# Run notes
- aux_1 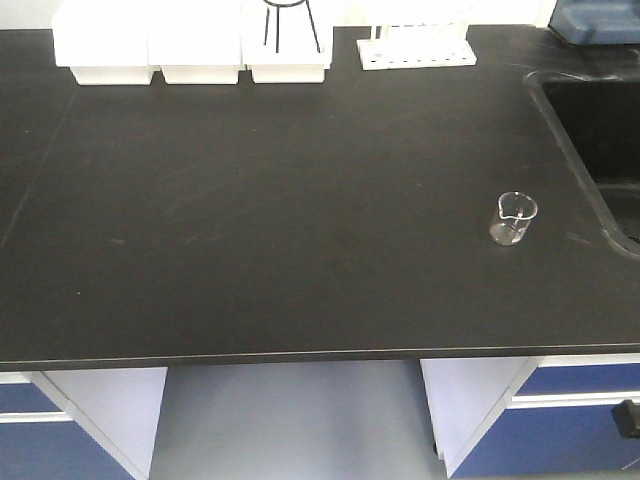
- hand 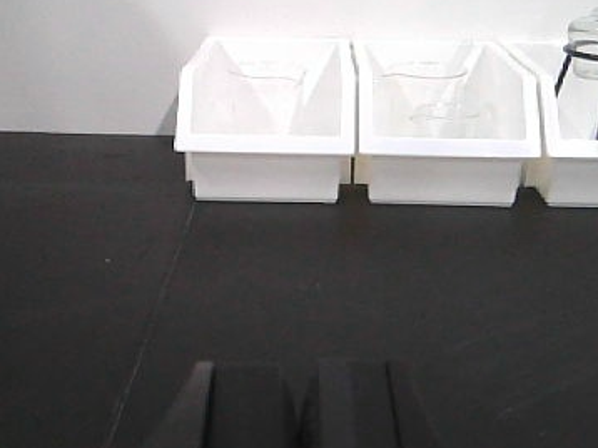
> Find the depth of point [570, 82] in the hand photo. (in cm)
75.0 cm
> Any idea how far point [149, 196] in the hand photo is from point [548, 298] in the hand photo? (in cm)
34.4 cm
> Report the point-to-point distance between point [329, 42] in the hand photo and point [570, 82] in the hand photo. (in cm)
24.5 cm
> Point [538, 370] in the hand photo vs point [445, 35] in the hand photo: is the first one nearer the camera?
yes
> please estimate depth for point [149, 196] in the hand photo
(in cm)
71.5 cm
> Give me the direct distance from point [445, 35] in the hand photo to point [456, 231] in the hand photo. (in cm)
28.7 cm
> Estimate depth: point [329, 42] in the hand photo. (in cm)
85.5 cm
